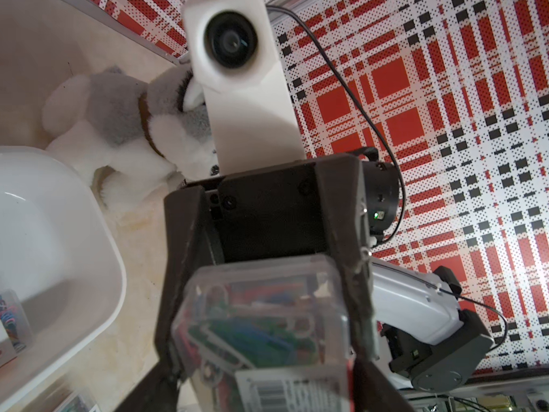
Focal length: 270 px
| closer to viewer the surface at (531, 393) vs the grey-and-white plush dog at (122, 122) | the grey-and-white plush dog at (122, 122) |
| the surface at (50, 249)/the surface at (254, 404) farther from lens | the surface at (50, 249) |
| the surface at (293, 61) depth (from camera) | 69cm |
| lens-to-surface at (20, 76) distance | 31cm |
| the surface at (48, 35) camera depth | 36cm |
